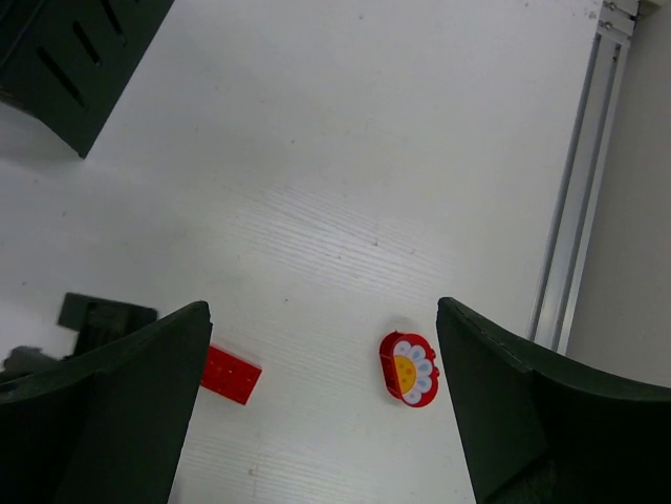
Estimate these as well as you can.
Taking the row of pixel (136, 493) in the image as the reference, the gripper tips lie above it.
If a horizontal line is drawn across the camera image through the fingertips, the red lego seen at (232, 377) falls below it.
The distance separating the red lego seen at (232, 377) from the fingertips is 21.6 centimeters.
